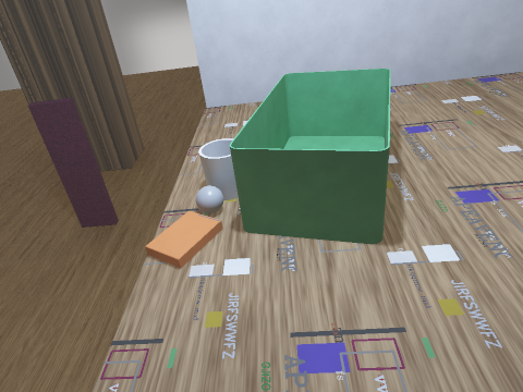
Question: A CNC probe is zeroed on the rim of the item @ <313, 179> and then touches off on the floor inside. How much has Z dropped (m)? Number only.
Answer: 0.128

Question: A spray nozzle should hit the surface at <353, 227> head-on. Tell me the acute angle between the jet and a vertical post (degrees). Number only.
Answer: 90

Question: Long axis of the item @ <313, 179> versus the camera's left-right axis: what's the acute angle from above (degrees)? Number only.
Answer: 74

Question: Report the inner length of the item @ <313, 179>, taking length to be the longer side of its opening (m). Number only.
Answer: 0.323

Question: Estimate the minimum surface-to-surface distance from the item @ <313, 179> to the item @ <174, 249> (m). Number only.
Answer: 0.030

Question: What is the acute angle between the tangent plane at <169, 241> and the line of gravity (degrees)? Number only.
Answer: 90

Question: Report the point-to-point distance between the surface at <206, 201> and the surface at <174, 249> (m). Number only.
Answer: 0.095

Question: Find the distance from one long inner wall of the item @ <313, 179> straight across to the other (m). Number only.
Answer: 0.185

